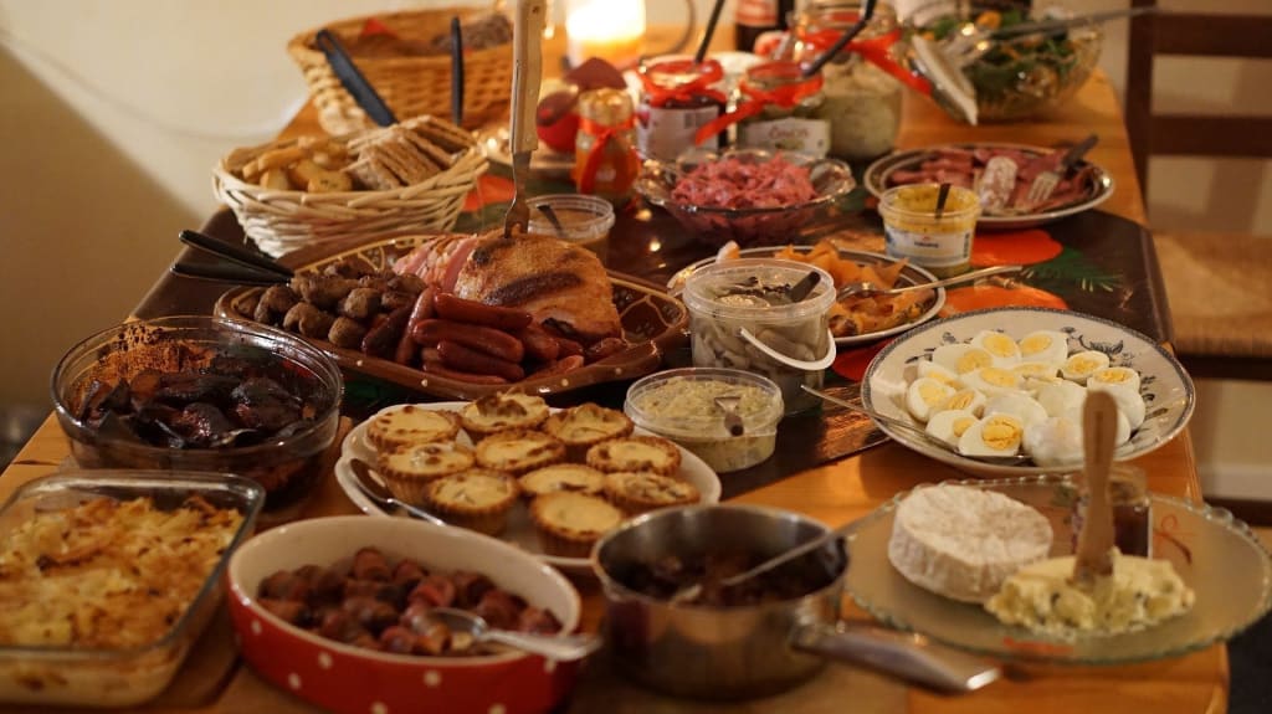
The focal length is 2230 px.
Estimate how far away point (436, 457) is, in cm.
171.6
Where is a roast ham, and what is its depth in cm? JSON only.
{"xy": [523, 280], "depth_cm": 199.7}
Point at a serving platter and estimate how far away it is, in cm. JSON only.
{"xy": [630, 299], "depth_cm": 207.8}
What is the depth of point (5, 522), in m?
1.655
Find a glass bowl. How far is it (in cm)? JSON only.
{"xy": [203, 353], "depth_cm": 191.4}
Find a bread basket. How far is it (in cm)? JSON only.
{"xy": [350, 206], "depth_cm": 220.5}
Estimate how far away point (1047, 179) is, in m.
2.415
